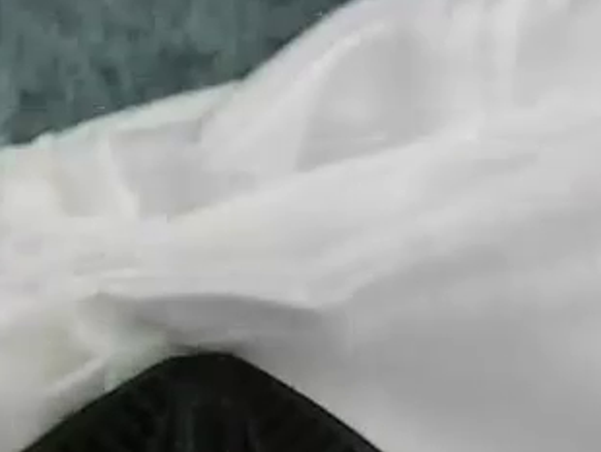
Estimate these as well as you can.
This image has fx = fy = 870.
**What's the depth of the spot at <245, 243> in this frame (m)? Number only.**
0.111

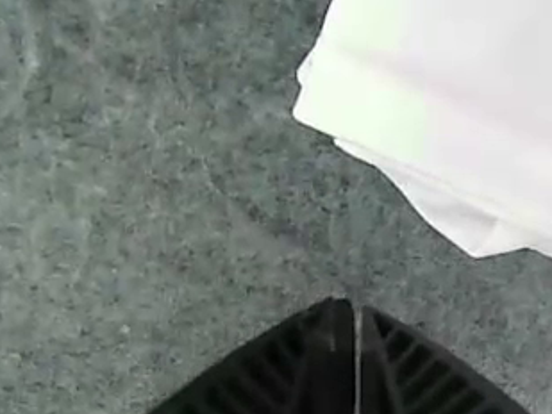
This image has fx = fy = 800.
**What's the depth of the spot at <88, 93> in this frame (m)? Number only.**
0.225

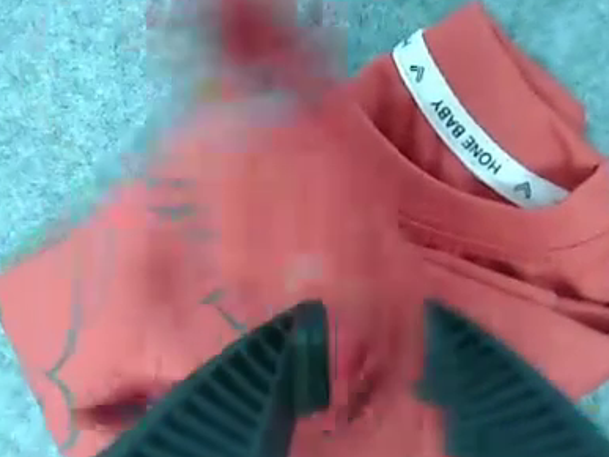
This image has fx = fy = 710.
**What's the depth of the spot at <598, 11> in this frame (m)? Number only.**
0.208

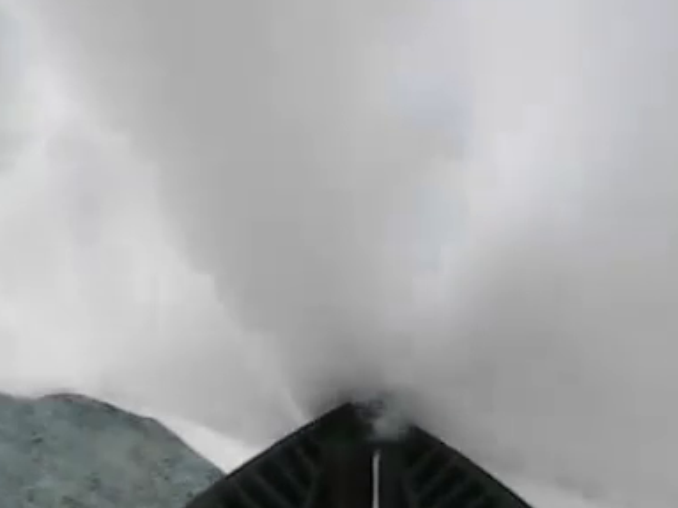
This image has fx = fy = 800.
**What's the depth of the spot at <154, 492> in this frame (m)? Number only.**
0.179

